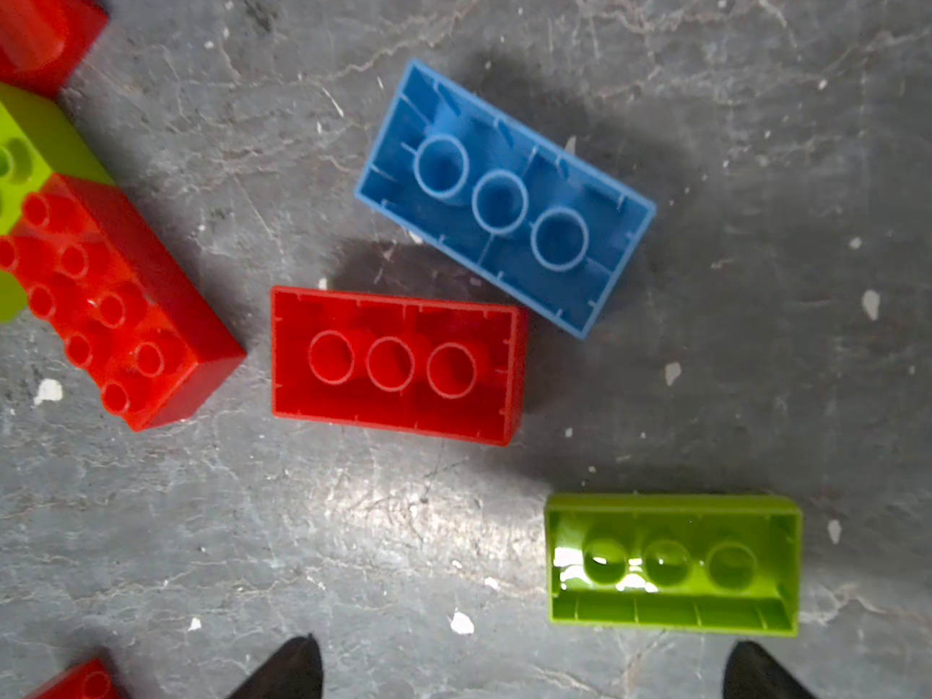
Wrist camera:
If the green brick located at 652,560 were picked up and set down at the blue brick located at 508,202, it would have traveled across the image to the left.
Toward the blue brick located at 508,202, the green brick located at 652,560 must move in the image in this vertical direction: up.
